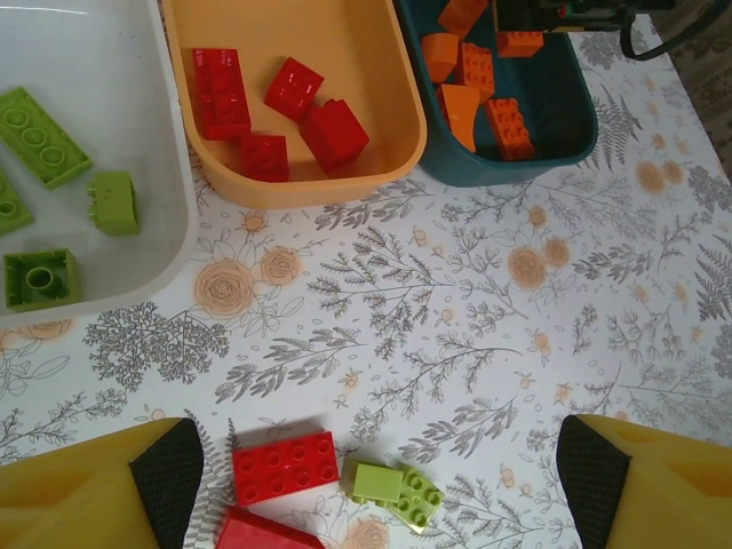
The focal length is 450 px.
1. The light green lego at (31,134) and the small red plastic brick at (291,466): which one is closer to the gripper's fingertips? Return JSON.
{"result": "small red plastic brick"}
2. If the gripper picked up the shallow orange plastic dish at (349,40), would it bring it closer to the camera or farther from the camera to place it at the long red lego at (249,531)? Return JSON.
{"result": "closer"}
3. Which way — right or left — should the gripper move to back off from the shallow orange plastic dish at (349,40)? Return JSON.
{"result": "right"}
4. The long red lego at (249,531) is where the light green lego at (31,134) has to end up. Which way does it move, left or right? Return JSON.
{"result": "right"}
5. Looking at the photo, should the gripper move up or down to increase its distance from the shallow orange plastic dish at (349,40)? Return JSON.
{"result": "down"}
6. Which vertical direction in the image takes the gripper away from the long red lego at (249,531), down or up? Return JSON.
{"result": "up"}
